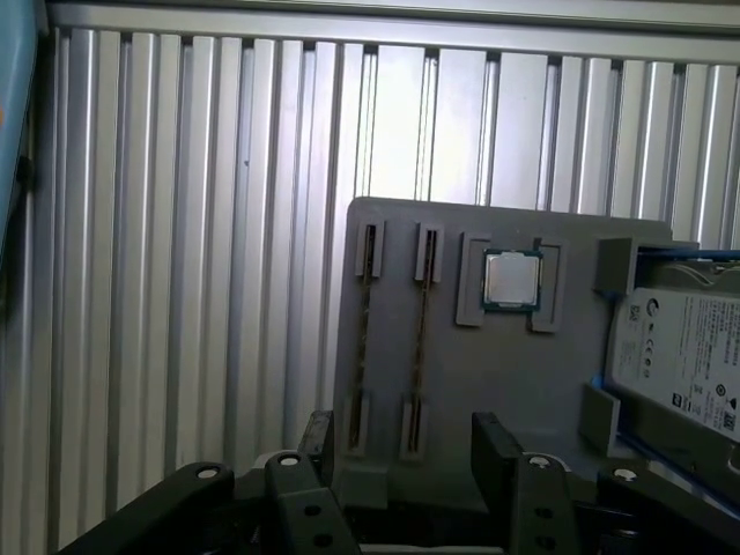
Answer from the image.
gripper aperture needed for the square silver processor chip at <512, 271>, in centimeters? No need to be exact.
3 cm

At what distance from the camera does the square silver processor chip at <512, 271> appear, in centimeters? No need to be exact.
28 cm

